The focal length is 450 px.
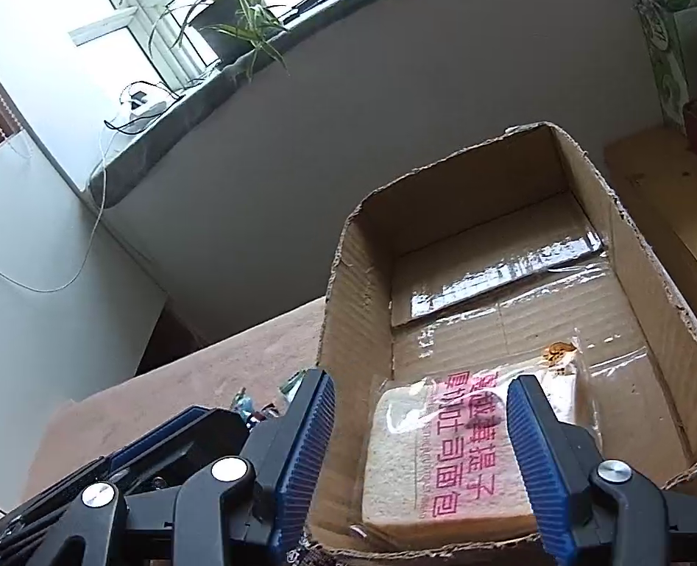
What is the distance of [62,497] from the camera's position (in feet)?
0.492

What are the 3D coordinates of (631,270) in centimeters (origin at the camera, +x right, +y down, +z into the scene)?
(14.3, -0.6, 19.9)

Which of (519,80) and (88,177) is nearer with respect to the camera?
(519,80)

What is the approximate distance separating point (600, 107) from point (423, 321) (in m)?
0.621

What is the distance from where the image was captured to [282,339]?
392 mm

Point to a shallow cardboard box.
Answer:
(670,275)

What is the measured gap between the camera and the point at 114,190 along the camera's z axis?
83.0cm

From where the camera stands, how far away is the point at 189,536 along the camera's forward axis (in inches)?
2.50

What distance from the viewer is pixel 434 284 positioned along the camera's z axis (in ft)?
1.065

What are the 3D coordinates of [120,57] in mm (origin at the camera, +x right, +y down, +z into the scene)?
(-744, -686, 1173)

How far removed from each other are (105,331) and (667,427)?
0.912m

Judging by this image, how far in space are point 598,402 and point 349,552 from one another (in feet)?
0.454

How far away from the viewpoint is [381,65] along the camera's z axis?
65.6cm

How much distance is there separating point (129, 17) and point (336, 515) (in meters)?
1.588

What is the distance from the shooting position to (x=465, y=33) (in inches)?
24.09

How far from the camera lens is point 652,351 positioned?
0.623 ft

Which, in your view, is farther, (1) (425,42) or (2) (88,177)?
(2) (88,177)

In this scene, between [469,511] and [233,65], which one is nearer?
[469,511]
